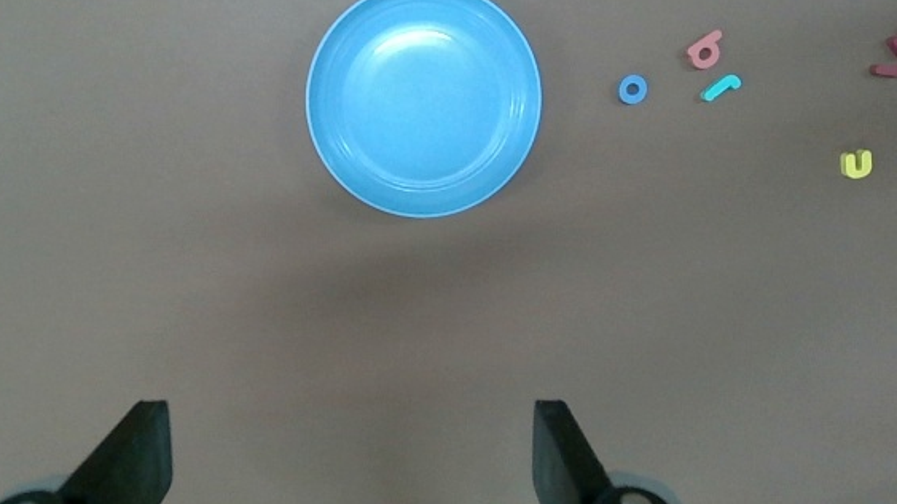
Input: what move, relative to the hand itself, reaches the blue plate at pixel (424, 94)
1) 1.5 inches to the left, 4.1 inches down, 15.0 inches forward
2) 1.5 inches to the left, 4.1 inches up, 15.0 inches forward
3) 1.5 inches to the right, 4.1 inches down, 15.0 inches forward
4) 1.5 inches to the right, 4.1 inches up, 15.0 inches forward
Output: 4) 1.5 inches to the right, 4.1 inches up, 15.0 inches forward
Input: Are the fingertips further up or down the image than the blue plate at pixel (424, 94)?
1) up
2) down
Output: 2) down
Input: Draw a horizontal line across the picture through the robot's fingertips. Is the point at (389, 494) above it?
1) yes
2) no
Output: 2) no
